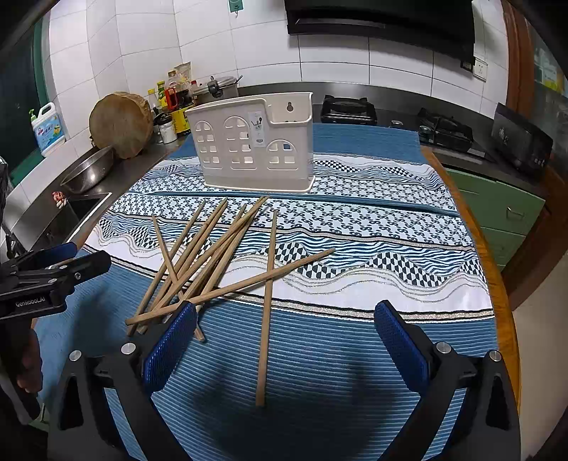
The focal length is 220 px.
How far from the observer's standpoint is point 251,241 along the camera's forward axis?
27.0 centimetres

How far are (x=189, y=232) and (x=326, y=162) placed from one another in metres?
0.272

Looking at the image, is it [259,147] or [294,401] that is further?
[259,147]

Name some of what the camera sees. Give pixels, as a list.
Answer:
- detergent jug (48, 129)
- black range hood (380, 17)

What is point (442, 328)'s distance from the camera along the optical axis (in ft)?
0.530

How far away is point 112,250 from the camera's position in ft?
0.937

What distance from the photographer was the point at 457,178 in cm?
50.6

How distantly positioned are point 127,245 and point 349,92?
1055 mm

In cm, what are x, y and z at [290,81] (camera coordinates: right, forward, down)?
(3.4, 86.5, -78.9)

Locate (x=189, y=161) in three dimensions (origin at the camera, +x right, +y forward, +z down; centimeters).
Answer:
(-23.1, 47.8, -19.7)

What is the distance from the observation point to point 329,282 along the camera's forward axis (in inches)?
8.56

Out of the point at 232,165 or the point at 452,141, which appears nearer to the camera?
the point at 232,165

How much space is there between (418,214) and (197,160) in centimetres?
47.7

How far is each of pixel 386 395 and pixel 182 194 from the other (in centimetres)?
41.4

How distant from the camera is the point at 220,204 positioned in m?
0.325

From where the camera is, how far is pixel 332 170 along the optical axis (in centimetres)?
36.3

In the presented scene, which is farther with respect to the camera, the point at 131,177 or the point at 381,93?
the point at 381,93

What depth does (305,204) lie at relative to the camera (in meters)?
0.306
